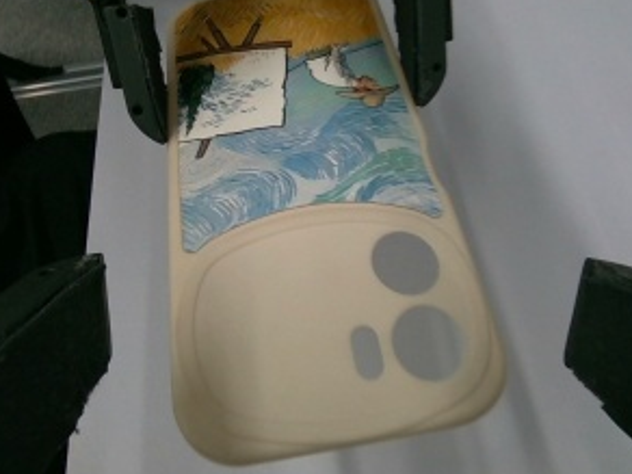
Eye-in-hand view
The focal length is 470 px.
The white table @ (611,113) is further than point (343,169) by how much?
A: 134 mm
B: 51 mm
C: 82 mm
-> A
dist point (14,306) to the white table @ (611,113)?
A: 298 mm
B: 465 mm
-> A
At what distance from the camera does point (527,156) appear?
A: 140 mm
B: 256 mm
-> B
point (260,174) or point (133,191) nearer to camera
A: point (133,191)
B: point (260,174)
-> B
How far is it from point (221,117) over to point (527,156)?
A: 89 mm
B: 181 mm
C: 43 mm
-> B
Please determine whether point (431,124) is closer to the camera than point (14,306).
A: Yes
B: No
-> B
